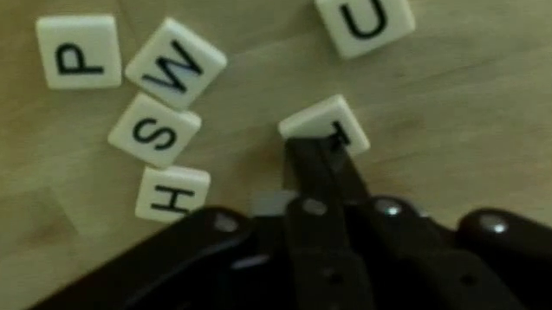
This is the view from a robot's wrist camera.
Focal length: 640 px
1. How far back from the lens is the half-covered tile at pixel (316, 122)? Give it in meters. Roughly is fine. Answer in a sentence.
The half-covered tile at pixel (316, 122) appears at a camera distance of 0.17 m.
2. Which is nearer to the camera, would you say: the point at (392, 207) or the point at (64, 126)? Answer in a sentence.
When the point at (392, 207) and the point at (64, 126) are compared by distance to the camera, the closer is the point at (392, 207).
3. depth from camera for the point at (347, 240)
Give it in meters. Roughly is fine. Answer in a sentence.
The camera sees the point at (347, 240) at a depth of 0.12 m.
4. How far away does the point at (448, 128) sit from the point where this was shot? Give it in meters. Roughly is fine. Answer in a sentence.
The point at (448, 128) is at a depth of 0.18 m.
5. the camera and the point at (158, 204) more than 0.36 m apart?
no
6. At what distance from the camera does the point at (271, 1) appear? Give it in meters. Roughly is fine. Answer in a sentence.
The camera is separated from the point at (271, 1) by 0.15 m.
